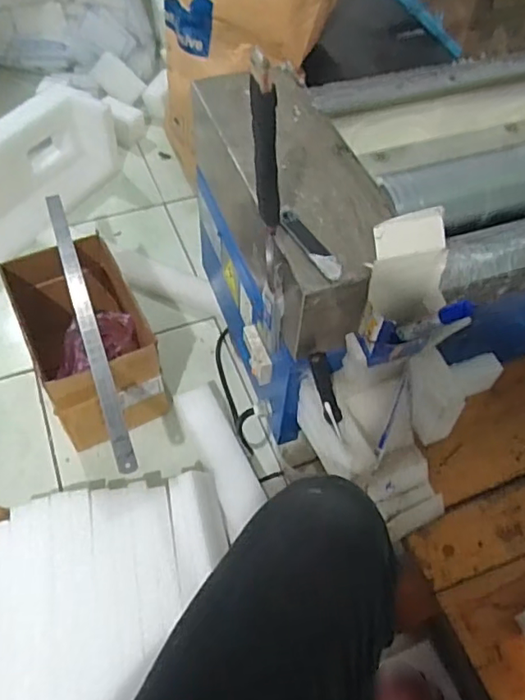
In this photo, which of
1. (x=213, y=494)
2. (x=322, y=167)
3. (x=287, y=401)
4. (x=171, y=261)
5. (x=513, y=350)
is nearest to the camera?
(x=322, y=167)

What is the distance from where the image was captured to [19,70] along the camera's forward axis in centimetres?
178.0

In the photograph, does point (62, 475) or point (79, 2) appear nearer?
point (62, 475)

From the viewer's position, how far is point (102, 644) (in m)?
0.85

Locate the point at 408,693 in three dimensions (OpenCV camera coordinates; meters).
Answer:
(0.198, 0.465, 0.760)

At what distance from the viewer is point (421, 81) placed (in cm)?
75.8

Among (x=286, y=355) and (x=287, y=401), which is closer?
(x=286, y=355)

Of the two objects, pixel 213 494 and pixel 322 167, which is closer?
pixel 322 167

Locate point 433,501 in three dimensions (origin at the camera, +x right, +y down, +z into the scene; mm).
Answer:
(208, 184, 680)

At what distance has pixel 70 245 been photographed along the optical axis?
1064 mm

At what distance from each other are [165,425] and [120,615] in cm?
38.4

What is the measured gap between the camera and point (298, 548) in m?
0.47

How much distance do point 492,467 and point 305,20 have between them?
89.0 cm

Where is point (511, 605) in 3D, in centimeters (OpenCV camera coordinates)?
(28.5, 29.3, 64.2)

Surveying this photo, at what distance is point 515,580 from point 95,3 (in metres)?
1.81

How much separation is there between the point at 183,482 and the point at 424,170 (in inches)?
25.00

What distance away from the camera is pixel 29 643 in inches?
33.31

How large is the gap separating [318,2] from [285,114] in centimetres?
58.3

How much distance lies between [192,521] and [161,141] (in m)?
1.15

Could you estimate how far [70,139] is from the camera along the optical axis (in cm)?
152.3

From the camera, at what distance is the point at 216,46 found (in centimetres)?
118.2

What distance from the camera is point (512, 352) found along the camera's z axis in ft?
2.63

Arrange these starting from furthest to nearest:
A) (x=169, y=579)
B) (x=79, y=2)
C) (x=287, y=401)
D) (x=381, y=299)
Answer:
1. (x=79, y=2)
2. (x=169, y=579)
3. (x=287, y=401)
4. (x=381, y=299)
